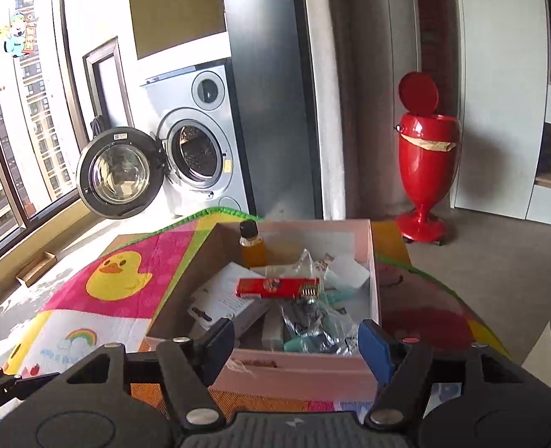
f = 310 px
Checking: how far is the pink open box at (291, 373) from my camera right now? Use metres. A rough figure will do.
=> ~0.22 metres
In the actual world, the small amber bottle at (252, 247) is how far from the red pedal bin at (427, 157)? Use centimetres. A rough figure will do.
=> ~93 centimetres
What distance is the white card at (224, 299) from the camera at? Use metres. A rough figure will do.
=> ~0.30 metres
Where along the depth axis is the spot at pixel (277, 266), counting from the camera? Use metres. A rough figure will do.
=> ~0.36 metres
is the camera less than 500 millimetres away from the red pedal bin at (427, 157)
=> no
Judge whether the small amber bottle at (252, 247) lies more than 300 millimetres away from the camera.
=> yes
